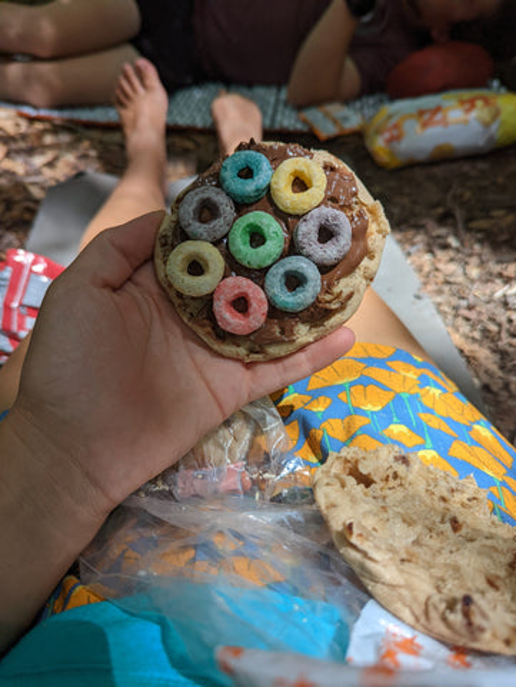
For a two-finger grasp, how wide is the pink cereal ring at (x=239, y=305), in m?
0.024 metres.
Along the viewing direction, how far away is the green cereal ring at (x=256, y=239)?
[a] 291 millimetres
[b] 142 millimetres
[a] 291 millimetres
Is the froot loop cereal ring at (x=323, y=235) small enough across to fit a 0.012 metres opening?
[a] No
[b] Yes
[a] No
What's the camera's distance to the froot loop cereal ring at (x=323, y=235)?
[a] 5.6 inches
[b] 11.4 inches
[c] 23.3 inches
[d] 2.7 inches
[b] 11.4 inches
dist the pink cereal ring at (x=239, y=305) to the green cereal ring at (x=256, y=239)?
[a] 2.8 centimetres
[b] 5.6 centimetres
[a] 2.8 centimetres
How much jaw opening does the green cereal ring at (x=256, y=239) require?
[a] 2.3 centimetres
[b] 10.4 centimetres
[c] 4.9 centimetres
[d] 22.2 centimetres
[a] 2.3 centimetres
